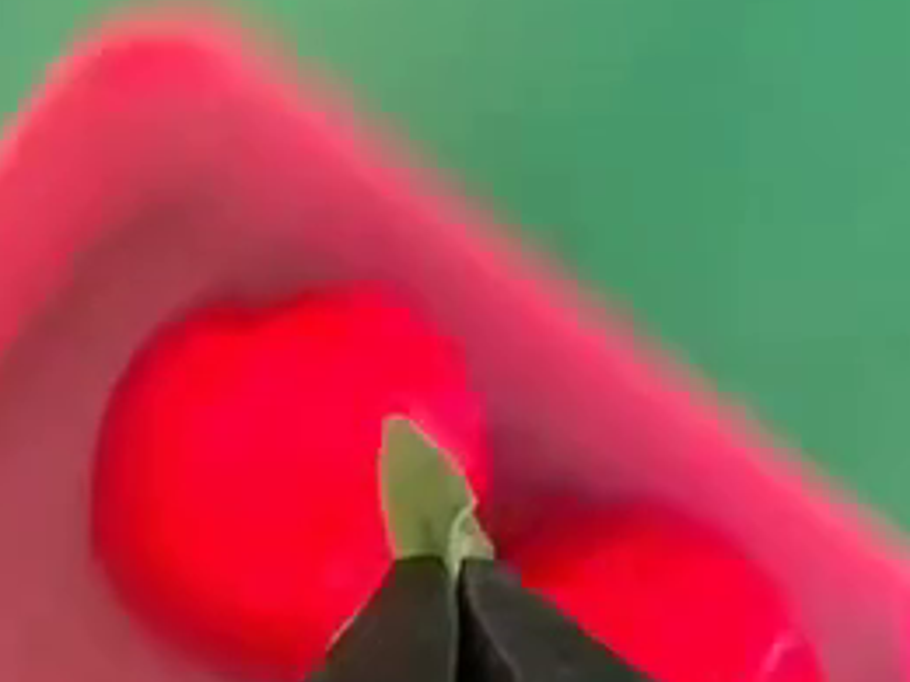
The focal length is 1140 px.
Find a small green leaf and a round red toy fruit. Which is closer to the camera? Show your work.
Small green leaf: at (432, 529), depth ≈ 10.8 cm
Round red toy fruit: at (264, 389), depth ≈ 18.8 cm
Comparison: 10.8 < 18.8
Answer: small green leaf
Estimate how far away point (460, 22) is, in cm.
25.3
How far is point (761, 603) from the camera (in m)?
0.194
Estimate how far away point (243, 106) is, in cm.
24.5
